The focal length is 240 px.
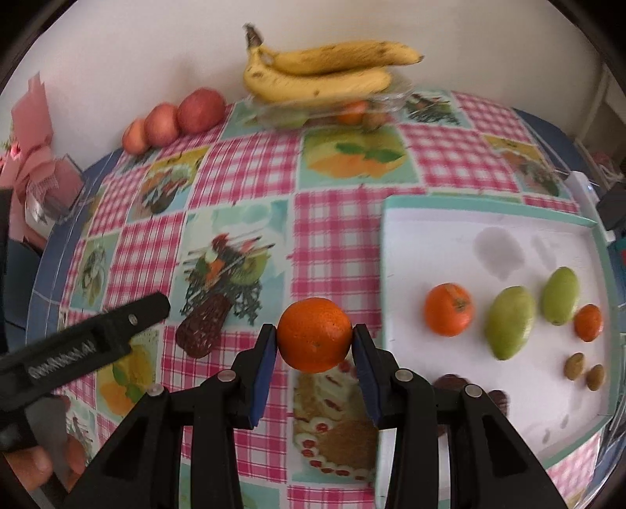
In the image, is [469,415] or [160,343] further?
[160,343]

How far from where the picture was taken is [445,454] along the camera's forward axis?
11.3 centimetres

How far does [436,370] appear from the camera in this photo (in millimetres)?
140

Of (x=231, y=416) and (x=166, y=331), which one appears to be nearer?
(x=231, y=416)

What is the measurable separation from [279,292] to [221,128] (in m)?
0.281

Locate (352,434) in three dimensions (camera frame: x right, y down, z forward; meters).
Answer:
(0.028, 0.114, 0.136)

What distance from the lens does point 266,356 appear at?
95 mm

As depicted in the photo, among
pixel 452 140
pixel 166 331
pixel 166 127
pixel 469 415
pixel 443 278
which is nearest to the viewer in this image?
pixel 469 415

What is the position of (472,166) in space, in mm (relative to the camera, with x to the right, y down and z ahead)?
(169, -108, 195)

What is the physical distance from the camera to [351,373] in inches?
6.02

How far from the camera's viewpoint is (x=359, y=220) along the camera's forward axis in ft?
0.637

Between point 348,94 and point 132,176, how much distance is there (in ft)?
1.133

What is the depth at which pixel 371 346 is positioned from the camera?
3.82 inches

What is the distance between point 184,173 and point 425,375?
13.10 inches

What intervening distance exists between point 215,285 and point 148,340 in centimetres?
9.2

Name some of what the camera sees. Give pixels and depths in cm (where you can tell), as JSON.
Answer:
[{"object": "checked tablecloth", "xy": [250, 165], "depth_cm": 23.8}, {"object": "white tray", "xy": [462, 219], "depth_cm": 17.2}, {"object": "small orange fruit", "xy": [588, 322]}, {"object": "clear plastic box", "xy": [344, 110]}]

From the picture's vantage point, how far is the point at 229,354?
6.69 inches

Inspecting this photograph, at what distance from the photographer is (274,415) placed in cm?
14.8
